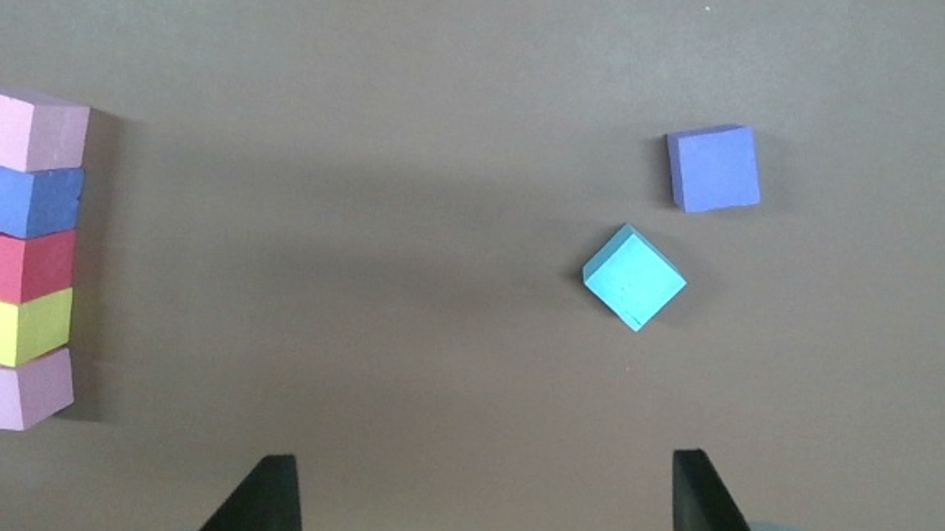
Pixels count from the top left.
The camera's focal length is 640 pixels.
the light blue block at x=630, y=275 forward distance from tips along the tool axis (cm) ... 35.6
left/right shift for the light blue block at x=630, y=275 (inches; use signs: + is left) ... -3.8
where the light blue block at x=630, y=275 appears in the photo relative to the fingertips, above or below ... above
